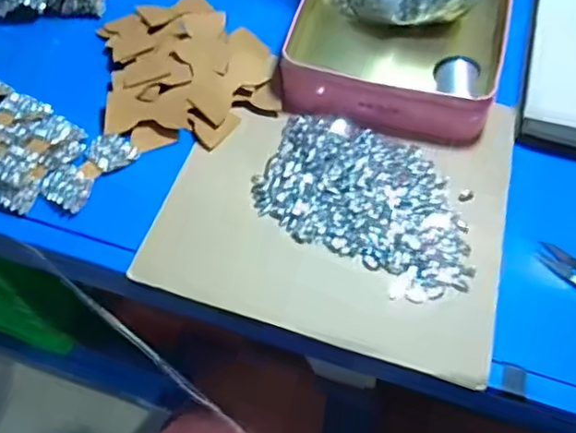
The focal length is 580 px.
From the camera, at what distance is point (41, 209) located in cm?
51.3

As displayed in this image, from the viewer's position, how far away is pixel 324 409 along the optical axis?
706 millimetres

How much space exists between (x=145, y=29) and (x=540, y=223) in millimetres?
499

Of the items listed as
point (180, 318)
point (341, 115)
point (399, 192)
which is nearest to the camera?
point (399, 192)

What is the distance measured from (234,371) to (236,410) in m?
0.045

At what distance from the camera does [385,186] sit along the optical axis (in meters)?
0.512

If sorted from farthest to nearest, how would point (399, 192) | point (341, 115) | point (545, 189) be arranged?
1. point (545, 189)
2. point (341, 115)
3. point (399, 192)

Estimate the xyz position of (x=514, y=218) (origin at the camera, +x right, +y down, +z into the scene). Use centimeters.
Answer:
(26.5, -0.1, 70.1)

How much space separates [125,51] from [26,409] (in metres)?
0.743

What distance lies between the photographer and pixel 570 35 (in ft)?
1.916

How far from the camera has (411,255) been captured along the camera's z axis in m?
0.489

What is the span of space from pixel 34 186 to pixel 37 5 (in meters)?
0.250

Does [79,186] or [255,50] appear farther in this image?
[255,50]

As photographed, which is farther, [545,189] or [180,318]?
[180,318]

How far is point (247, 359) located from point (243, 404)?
5.3cm

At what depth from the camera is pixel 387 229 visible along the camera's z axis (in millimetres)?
496

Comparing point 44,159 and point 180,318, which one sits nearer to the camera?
point 44,159

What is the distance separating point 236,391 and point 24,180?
0.370 m

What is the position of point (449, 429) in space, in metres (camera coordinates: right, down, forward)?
(0.167, 0.220, 0.640)

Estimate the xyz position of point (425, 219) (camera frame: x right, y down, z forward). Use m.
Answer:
(0.116, 0.001, 0.504)

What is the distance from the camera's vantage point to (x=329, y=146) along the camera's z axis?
21.19 inches

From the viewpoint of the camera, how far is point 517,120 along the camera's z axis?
561 mm

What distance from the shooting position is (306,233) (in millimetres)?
500
